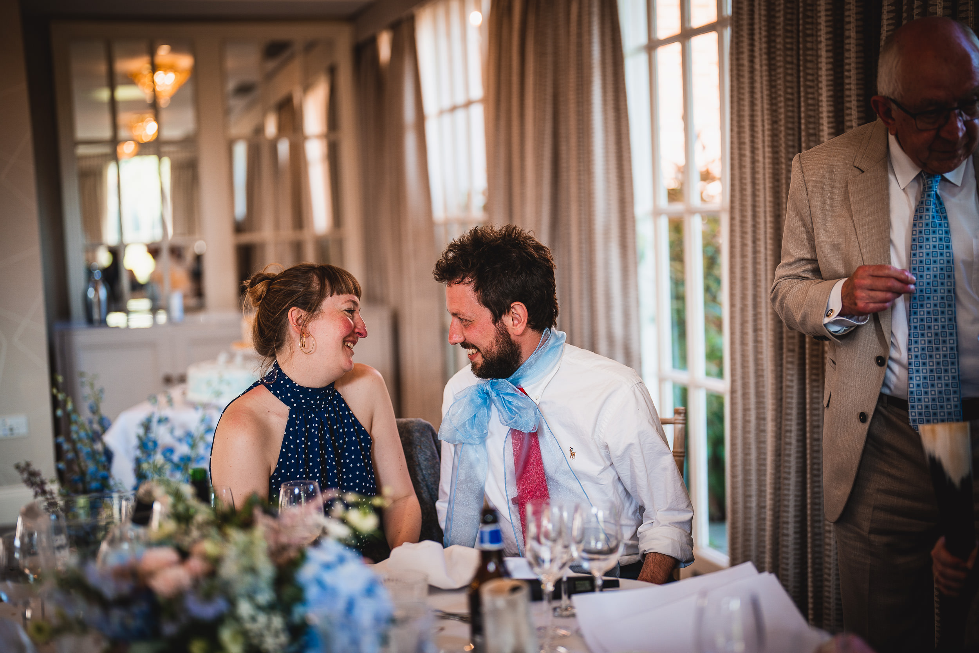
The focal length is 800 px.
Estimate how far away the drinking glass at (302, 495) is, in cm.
145.0
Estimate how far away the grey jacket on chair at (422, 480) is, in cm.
218.0
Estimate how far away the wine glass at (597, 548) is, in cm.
126.3
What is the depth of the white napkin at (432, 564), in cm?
143.8
